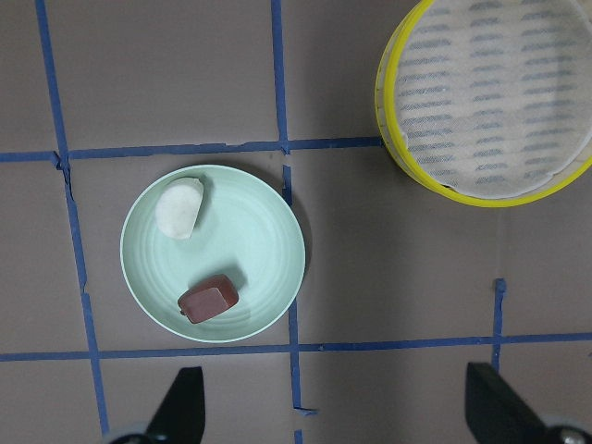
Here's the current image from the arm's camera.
Checking: how far is point (484,371) from my camera right now? -> 13.7 cm, roughly.
In this photo, does point (17,231) lie less than 29 cm from the point the shot was taken from? (Y/N) -> N
the camera and point (320,376) more than 80 cm apart? (Y/N) -> N
what is distance of point (247,239) to the camera -> Estimated at 47.9 cm.
How far is point (544,394) away from point (484,371)? -> It comes to 48.1 cm.
From this vantage point, how far off is point (275,431)? -> It's 53.4 cm away.
